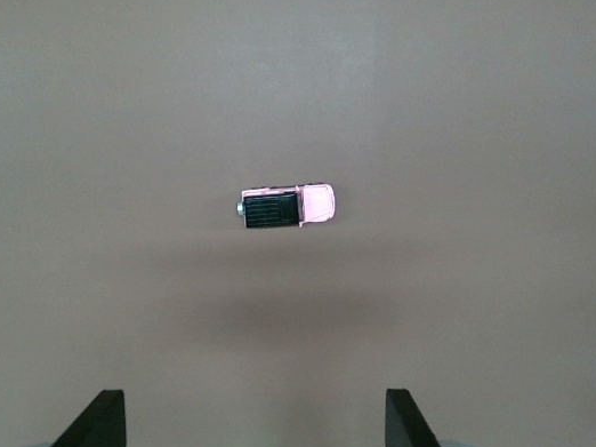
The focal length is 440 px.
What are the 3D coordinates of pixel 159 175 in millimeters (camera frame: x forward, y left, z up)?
(620, 196, 68)

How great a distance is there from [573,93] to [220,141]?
18.92 inches

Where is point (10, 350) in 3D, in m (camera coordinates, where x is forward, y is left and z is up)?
(0.670, 0.449, -0.198)

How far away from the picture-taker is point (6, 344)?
2.192 feet

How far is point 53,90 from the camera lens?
598mm

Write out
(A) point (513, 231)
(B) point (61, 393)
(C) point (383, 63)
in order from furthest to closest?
(B) point (61, 393)
(A) point (513, 231)
(C) point (383, 63)

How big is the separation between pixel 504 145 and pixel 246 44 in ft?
1.24

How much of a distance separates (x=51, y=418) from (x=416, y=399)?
58.2 centimetres

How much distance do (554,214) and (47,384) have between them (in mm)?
807

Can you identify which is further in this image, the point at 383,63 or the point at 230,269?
the point at 230,269

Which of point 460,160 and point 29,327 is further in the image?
point 29,327

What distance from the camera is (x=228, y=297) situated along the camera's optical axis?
25.78 inches

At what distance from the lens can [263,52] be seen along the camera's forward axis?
59.0cm

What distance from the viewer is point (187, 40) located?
587 millimetres

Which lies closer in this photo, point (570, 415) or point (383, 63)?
point (383, 63)

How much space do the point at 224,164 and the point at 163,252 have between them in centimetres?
15.7

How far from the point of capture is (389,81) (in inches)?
23.55

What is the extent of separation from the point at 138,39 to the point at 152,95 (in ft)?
0.24

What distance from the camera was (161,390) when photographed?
2.240 feet

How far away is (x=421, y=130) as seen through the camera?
61.1 centimetres

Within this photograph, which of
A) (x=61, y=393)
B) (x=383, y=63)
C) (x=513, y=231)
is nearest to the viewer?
(x=383, y=63)

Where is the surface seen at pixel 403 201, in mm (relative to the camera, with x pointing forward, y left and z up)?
(629, -148, 30)

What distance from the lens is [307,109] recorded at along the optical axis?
60.5 cm
